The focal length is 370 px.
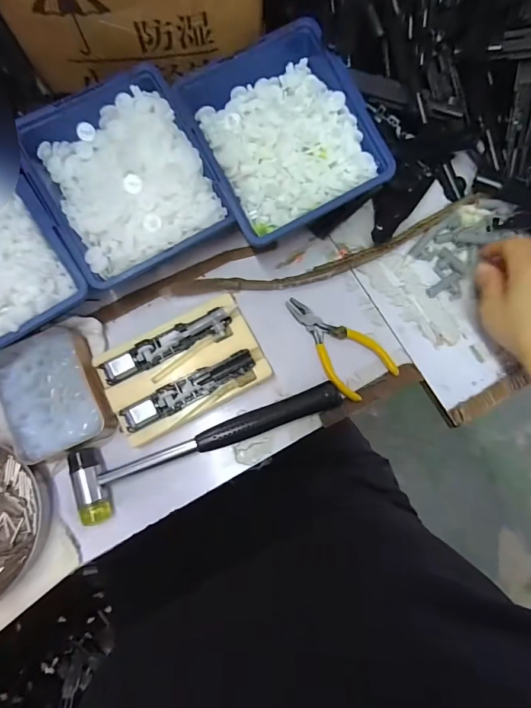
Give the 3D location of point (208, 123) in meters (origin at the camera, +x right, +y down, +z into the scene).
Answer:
(-0.052, -0.212, 0.337)

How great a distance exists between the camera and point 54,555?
302mm

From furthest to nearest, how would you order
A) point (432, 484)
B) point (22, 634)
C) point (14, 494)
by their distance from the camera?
point (432, 484)
point (22, 634)
point (14, 494)

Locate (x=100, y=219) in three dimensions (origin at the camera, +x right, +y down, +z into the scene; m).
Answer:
(-0.140, -0.114, 0.311)

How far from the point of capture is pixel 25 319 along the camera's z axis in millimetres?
298

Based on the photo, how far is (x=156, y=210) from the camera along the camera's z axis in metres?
0.314

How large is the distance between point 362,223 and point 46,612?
2.447ft

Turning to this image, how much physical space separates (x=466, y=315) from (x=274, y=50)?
302 millimetres

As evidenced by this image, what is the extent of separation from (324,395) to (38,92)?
0.386 m

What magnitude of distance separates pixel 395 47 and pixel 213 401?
1.191 feet

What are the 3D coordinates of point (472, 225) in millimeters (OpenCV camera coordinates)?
(207, -128, 367)

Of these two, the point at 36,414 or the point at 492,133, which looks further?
the point at 492,133

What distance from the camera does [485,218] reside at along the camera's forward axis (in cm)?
36.9

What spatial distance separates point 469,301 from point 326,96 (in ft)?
0.765

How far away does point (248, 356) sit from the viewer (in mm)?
330

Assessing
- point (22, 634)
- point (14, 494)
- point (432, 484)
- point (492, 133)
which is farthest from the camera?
point (432, 484)

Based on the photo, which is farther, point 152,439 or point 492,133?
point 492,133

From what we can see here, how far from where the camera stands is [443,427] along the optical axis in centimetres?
99.1

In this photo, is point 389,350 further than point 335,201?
Yes

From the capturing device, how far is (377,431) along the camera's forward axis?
106.1 centimetres

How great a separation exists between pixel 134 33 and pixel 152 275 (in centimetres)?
20.5

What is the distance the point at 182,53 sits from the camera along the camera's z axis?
0.339 metres

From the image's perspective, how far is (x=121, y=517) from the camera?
315 mm
